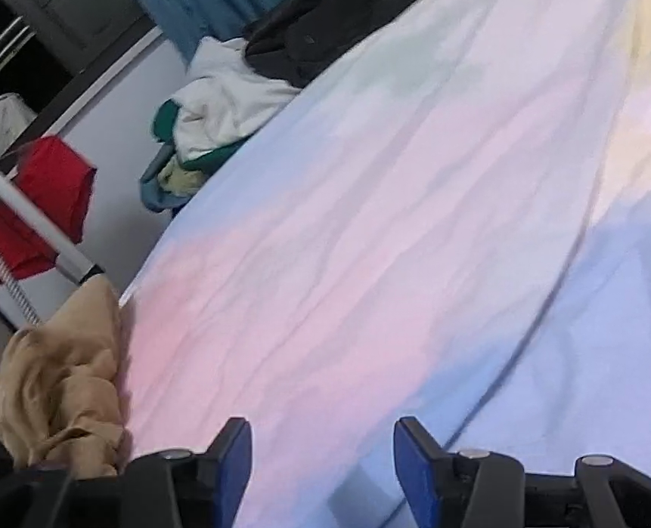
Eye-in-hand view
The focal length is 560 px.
What is the depth value of the point at (93, 232)?
(A) 0.46m
(B) 0.86m
(C) 1.58m
Answer: (C)
Which one is more in the foreground, the point at (331, 202) or the point at (571, 322)?
(A) the point at (331, 202)
(B) the point at (571, 322)
Answer: (B)
Work out whether the point at (391, 131) or the point at (258, 13) is the more distant one.
(A) the point at (258, 13)
(B) the point at (391, 131)
Answer: (A)
how far away is the point at (77, 116) from the camera in this shot
(A) 0.78m
(B) 5.50m
(C) 1.50m
(D) 2.87m
Answer: (C)
What's the distance to the point at (101, 15) from the camera position?
(A) 3.25m
(B) 0.75m
(C) 6.75m
(D) 1.56m
Answer: (D)
